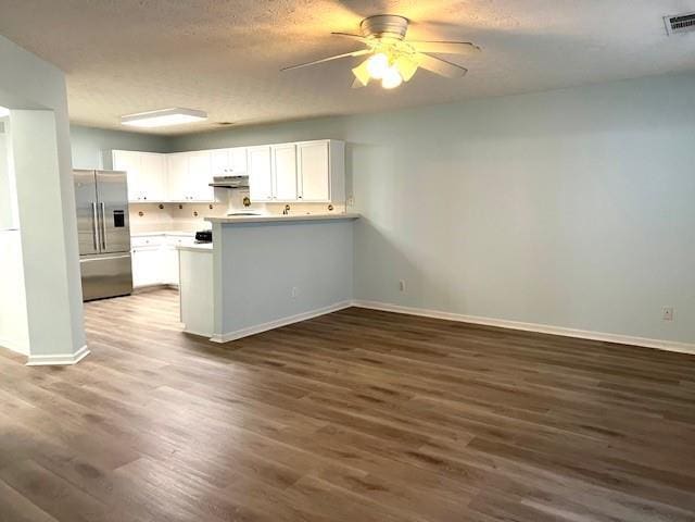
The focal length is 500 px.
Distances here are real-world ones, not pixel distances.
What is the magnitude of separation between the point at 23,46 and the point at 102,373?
8.02ft

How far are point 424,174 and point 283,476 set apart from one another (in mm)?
4177

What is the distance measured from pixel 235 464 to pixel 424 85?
12.1 feet

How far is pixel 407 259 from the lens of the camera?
6.11 metres

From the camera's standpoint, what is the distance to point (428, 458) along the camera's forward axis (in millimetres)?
2660

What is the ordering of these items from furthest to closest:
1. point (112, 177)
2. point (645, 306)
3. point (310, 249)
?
point (112, 177)
point (310, 249)
point (645, 306)

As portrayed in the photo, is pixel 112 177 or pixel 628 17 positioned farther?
pixel 112 177

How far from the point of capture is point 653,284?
15.1ft

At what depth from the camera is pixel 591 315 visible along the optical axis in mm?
4938

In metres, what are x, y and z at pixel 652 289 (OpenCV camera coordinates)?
(2.81, 0.27, 4.62)

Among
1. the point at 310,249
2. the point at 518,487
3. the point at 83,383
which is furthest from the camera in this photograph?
the point at 310,249

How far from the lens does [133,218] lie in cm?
816

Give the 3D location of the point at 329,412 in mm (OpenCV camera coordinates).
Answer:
(-116, 983, 3248)

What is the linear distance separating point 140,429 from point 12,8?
8.16ft

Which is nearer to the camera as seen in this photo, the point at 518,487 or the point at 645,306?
the point at 518,487

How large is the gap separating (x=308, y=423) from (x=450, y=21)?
8.45 ft

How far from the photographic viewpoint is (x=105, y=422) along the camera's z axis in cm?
309

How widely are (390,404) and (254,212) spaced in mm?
4902

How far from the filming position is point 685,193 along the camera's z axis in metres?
4.41

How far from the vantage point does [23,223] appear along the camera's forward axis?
405 centimetres

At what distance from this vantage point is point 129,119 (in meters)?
6.32

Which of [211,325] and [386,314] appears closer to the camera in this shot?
[211,325]

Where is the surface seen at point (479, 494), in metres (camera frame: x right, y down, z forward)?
(0.61, 1.08, 2.33)
